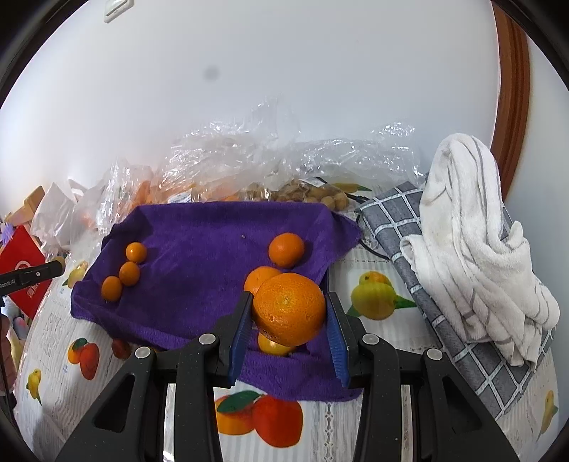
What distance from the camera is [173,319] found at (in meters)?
0.207

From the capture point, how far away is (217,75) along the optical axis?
27.8 cm

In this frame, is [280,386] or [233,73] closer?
[280,386]

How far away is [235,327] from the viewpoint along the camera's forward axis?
0.084 m

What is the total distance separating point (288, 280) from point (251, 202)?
0.208 metres

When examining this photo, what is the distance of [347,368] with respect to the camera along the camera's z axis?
0.066m

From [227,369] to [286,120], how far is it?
301 millimetres

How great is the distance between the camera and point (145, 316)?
0.207 m

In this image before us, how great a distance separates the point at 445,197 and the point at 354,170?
0.436 ft

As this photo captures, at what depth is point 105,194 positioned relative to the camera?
319 mm

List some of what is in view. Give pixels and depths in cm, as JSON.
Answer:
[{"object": "large mandarin", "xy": [290, 313], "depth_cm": 9.8}, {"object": "purple towel", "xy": [199, 249], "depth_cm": 28.3}, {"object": "white towel", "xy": [473, 227], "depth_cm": 15.6}, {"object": "grey checked cloth", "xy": [429, 320], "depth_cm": 17.1}]

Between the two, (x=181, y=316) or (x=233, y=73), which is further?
(x=233, y=73)

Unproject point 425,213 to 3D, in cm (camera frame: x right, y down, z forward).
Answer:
(17.4, -3.7, 24.0)

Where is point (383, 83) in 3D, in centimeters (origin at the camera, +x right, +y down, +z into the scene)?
(15.8, -26.3, 26.7)

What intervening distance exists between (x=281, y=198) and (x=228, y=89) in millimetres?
219

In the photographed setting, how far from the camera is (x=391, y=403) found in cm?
4.4

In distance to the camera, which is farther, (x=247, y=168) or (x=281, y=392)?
(x=247, y=168)

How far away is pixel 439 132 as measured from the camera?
11.96 inches
